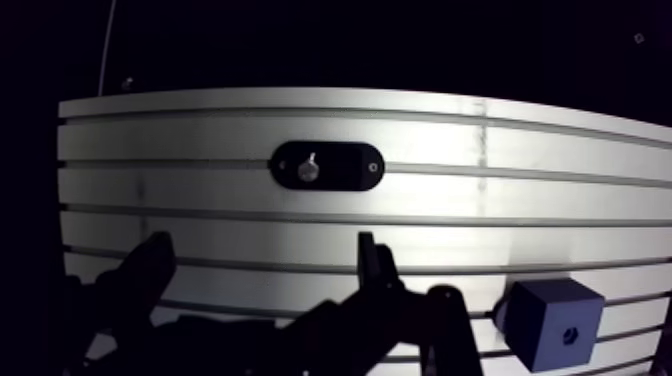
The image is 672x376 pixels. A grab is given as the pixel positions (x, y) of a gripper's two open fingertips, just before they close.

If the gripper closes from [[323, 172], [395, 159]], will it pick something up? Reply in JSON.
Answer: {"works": false, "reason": "finger_hits_object"}

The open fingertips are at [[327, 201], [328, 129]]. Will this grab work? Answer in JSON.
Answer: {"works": true}

